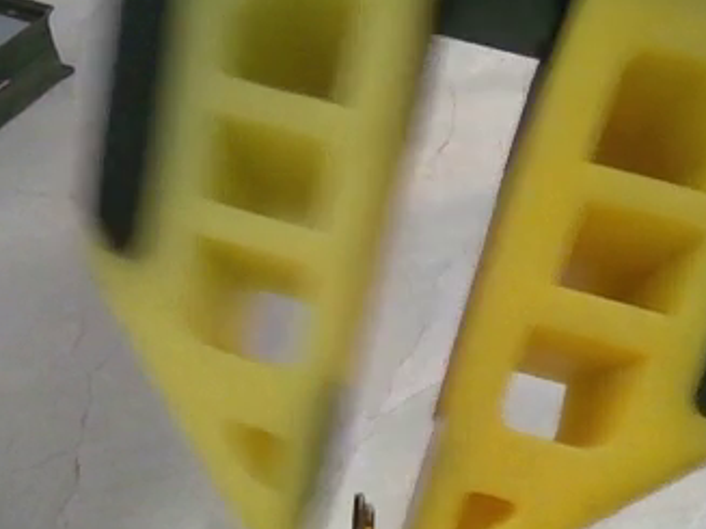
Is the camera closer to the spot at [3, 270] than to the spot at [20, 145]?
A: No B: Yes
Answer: B
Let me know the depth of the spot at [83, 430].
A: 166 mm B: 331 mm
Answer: B
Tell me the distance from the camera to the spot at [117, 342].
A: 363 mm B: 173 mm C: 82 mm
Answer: A
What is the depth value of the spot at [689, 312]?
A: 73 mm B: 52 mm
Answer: A
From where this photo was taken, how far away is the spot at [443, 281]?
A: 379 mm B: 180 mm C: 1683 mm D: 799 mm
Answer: A
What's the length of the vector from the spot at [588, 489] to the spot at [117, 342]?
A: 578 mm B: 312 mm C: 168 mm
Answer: B
